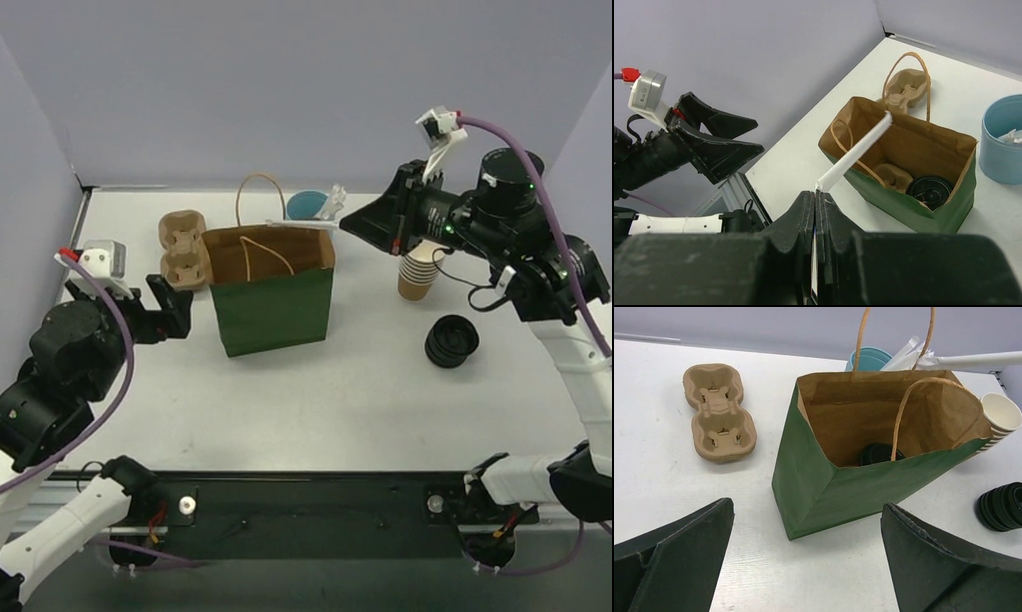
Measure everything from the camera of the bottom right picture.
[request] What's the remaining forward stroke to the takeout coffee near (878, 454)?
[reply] That'd be 8.8 inches.
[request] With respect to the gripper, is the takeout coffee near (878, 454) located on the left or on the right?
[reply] I'd say right.
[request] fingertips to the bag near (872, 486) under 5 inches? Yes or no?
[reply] No.
